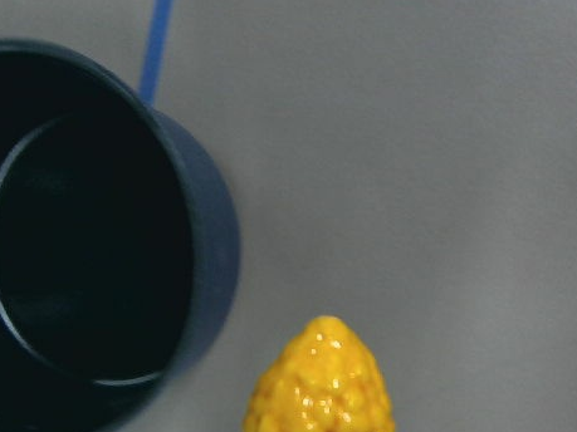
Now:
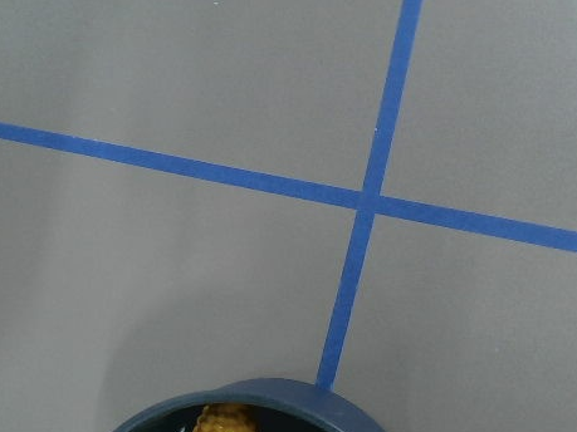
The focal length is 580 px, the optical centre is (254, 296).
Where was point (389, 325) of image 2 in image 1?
[208, 37]
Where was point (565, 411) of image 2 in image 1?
[376, 112]
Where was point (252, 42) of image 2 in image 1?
out of view
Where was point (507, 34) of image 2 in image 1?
out of view
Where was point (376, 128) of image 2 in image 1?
out of view
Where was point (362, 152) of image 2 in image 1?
out of view
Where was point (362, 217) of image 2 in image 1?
out of view
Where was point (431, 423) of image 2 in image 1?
[250, 137]
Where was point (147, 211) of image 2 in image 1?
out of view
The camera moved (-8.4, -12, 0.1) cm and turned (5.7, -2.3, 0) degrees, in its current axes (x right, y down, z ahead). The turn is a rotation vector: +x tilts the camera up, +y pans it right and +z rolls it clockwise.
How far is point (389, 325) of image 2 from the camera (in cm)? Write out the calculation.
In image 1: (208, 37)
Lens distortion: small
With the camera's turn undone = (208, 37) rotated by (-5.7, 2.3, 0) degrees = (233, 104)
Shift in y = 104 − 325 = -221 px
Pixels from centre = 104 − 296 = -192 px
Depth = (focal length × move down − pixels from centre × move ahead) / shift = (580 × (-12) − (-192) × 0.1) / (-221) = (-6960 − (-19.2)) / (-221) = -6940.8 / (-221) = 31.4 cm
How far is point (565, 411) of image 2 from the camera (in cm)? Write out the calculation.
In image 1: (376, 112)
Lens distortion: small
With the camera's turn undone = (376, 112) rotated by (-5.7, 2.3, 0) degrees = (397, 172)
Shift in y = 172 − 411 = -239 px
Pixels from centre = 172 − 296 = -124 px
Depth = (focal length × move down − pixels from centre × move ahead) / shift = (580 × (-12) − (-124) × 0.1) / (-239) = (-6960 − (-12.4)) / (-239) = -6947.6 / (-239) = 29.1 cm
